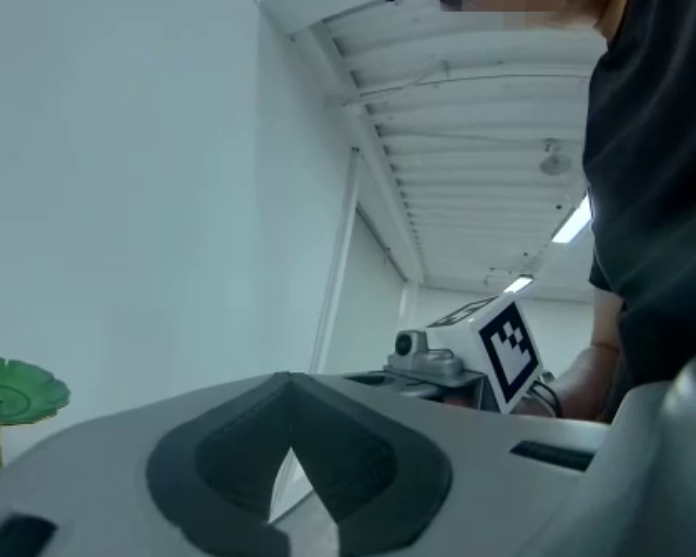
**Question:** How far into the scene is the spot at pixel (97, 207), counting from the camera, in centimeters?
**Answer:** It's roughly 36.5 cm from the lens.

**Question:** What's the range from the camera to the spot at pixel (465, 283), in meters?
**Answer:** That's 4.849 m.

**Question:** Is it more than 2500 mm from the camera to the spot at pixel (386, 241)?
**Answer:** Yes.

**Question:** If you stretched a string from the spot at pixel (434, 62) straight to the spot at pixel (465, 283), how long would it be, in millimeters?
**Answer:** Close to 4288 mm.

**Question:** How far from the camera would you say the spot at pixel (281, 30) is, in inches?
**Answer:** I'd say 31.8 in.

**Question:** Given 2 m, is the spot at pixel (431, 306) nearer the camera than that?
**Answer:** No.

